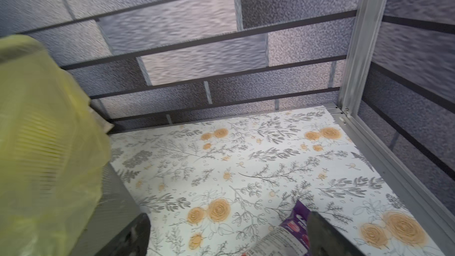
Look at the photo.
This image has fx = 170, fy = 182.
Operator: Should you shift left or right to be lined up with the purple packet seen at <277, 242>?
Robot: Right
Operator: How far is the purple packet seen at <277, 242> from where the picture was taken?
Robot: About 20.1 cm
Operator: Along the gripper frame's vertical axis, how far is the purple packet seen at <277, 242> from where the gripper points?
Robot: 11.9 cm down
